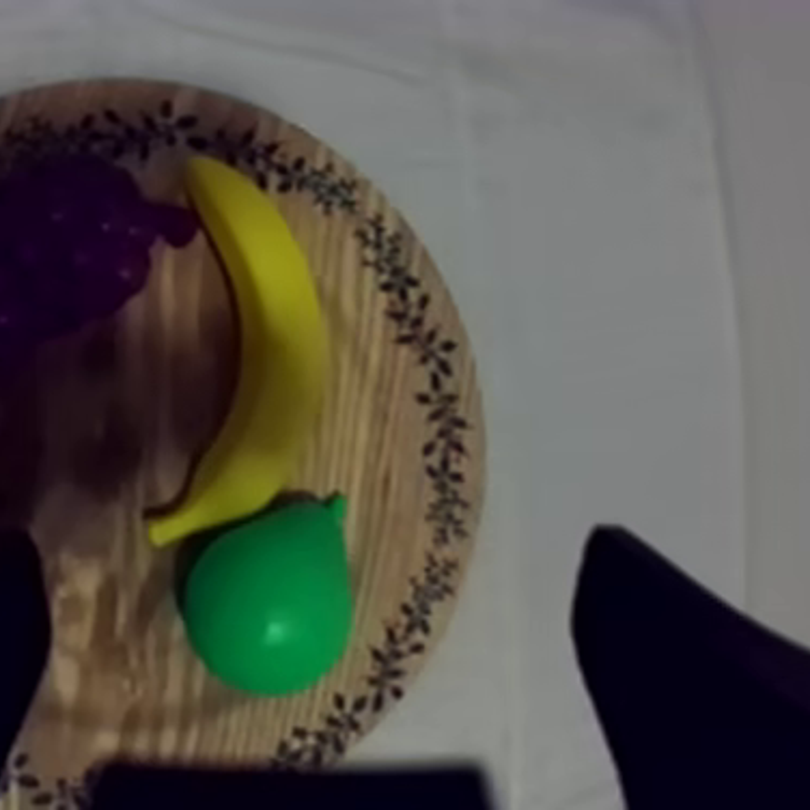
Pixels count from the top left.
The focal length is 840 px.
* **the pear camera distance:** 11 in
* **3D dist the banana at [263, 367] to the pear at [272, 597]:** 3 in
